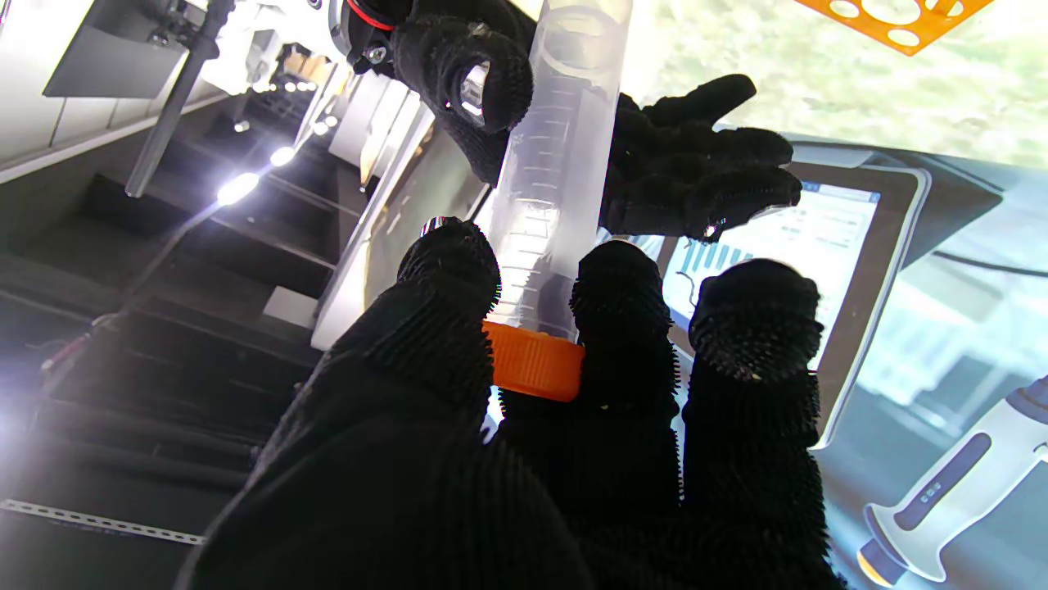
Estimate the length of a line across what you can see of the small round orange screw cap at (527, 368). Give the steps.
Actual size ≈ 1.5 cm
Opposite edges: (522, 393), (536, 331)
Size in pixels = √((536 − 522)² + (393 − 331)²) = 64 px
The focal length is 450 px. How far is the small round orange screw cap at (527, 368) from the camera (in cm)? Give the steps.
Depth = focal length × actual size ÷ size in pixels = 450 × 1.5 ÷ 64 = 10.5 cm
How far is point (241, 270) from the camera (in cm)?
386.7
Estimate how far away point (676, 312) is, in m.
0.787
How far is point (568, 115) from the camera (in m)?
0.144
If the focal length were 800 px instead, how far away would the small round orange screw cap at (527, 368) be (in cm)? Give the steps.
Depth = focal length × actual size ÷ size in pixels = 800 × 1.5 ÷ 64 = 18.8 cm
